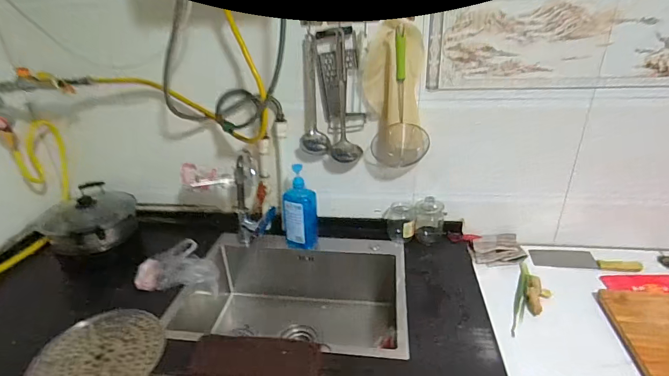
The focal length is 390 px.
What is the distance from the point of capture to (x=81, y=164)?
1261mm

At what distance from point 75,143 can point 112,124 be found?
143 millimetres

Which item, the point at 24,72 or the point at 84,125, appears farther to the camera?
the point at 84,125

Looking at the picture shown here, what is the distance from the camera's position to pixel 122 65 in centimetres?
114.8

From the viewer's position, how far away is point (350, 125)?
1.171 metres

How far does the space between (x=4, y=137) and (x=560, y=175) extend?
164.3 centimetres

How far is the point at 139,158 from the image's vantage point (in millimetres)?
1294

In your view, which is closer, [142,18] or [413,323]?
[413,323]

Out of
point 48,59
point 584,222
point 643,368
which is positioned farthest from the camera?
point 584,222

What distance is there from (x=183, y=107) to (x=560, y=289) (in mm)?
1168

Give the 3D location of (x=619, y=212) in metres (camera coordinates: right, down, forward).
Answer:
(0.856, 0.075, 1.160)

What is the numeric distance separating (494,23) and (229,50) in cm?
70.7

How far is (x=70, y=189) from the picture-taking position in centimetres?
128.6

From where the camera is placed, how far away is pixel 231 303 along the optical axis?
4.223 ft

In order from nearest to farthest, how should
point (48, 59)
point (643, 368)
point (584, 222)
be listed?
point (643, 368)
point (48, 59)
point (584, 222)

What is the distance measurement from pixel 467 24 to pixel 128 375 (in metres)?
1.153

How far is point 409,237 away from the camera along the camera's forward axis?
1.216m

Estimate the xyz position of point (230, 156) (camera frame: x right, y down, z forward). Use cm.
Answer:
(-34.1, -10.3, 126.0)

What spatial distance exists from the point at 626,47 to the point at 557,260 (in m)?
0.654

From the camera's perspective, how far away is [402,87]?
3.367ft

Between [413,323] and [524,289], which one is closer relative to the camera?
[413,323]

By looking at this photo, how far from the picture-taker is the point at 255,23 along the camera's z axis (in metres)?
1.004

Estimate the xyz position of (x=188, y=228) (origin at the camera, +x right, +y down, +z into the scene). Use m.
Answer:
(-0.523, 0.145, 1.378)
